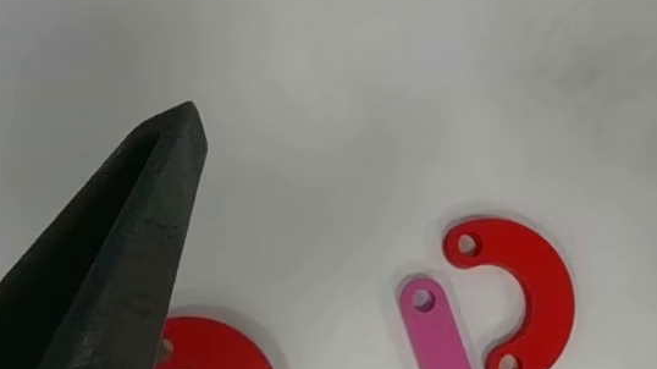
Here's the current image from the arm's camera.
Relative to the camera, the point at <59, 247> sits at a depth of 9.7 cm.
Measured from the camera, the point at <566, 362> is 31.2 cm away.
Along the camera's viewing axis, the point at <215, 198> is 31.6 cm out.
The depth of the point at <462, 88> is 32.8 cm.
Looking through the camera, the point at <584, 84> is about 33.1 cm away.
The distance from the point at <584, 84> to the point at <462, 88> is 5.5 cm.
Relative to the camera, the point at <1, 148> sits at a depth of 31.6 cm.
